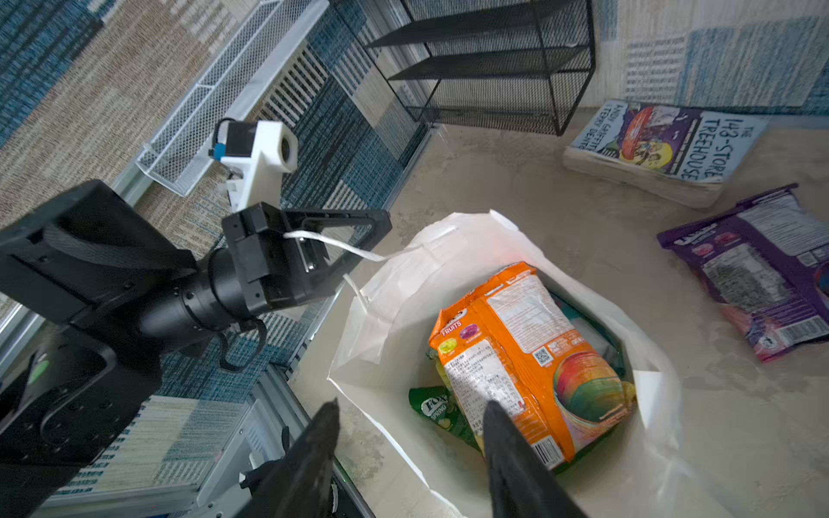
Input: Is the orange packet @ <529, 354> over to the right of my hand?
Output: Yes.
Input: Would the gripper be moving away from the green packet @ <437, 410> if it shifted to the right?
Output: No.
